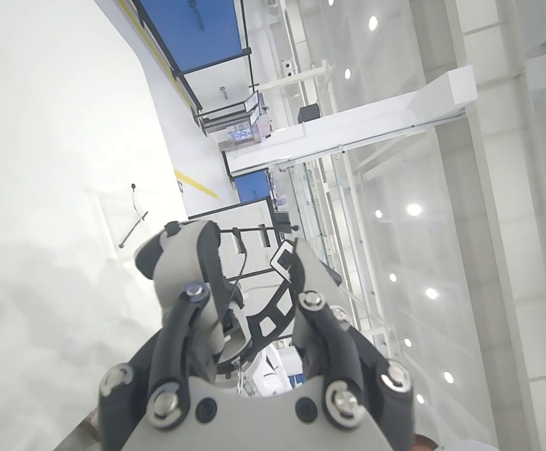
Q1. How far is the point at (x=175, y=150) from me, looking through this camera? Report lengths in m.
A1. 1.76 m

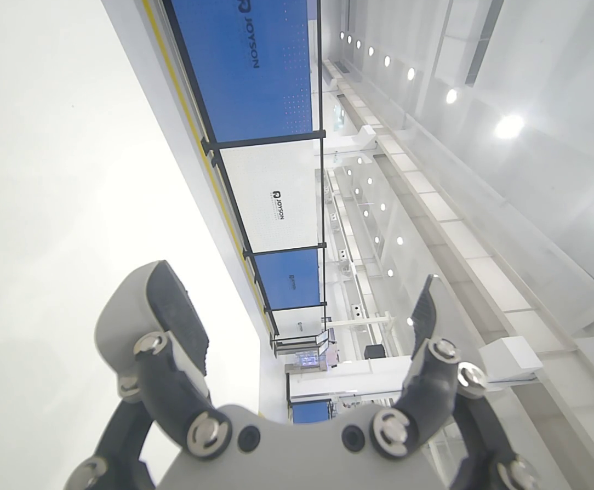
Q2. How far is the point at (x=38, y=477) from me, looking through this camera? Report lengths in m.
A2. 0.17 m

